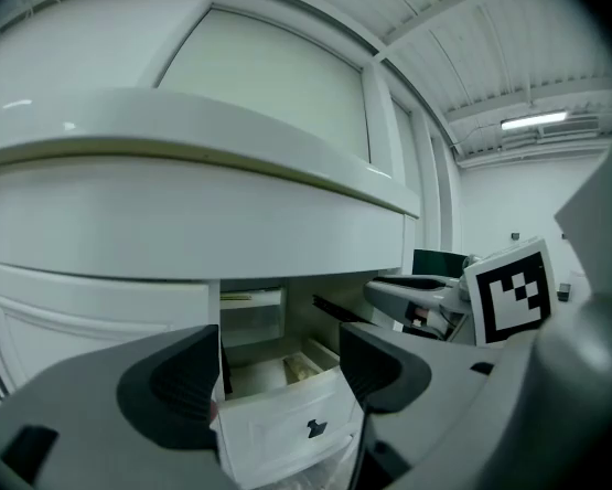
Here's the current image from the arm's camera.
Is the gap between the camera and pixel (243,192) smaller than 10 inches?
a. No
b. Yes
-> b
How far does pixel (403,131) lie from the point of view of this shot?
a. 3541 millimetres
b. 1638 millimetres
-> b
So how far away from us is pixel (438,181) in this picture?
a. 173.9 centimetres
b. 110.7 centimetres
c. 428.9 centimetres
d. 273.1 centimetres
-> a
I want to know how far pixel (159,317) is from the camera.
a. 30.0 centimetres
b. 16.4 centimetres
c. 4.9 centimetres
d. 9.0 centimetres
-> d
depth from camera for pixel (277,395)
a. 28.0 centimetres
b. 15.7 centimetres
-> b
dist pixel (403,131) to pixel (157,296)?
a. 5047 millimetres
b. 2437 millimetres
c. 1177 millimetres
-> b
